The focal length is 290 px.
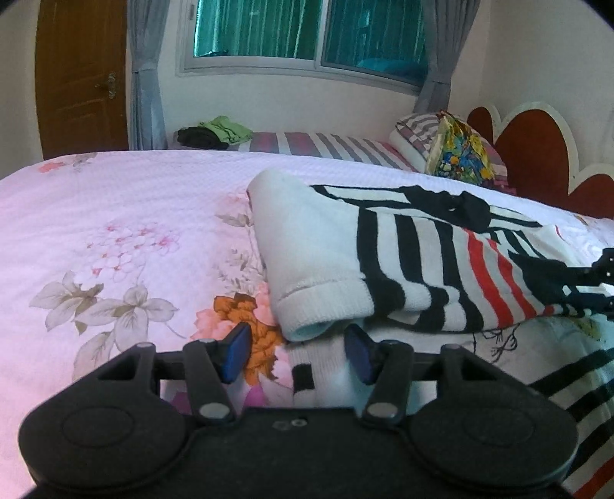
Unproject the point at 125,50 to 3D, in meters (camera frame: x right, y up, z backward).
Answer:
(-1.076, 1.281, -1.143)

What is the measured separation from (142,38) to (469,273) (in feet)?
6.461

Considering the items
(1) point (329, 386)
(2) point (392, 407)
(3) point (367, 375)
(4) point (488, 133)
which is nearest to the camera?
(2) point (392, 407)

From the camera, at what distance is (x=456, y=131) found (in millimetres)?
1188

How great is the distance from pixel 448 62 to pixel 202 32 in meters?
1.778

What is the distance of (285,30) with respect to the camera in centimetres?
151.8

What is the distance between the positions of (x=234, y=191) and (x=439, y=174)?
1.230m

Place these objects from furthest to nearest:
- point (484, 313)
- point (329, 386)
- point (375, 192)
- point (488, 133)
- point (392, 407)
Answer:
point (488, 133) → point (375, 192) → point (484, 313) → point (329, 386) → point (392, 407)

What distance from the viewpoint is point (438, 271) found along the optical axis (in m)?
0.205

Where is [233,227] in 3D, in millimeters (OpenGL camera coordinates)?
(-59, 27, -242)

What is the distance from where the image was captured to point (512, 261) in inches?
8.82

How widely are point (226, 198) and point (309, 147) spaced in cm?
133.1

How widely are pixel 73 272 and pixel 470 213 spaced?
0.429m

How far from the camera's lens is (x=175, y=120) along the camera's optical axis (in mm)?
1605

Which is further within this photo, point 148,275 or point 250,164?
point 250,164

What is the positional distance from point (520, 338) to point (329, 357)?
0.513 feet

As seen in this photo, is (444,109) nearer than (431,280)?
No

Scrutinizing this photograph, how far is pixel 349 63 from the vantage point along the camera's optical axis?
5.547 feet

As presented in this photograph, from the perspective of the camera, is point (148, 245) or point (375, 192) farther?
point (375, 192)

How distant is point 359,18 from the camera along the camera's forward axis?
148.9 centimetres

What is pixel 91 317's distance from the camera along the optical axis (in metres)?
0.142

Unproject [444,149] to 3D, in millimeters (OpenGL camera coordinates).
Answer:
(701, 534, -1199)

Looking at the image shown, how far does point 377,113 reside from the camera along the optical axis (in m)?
1.800
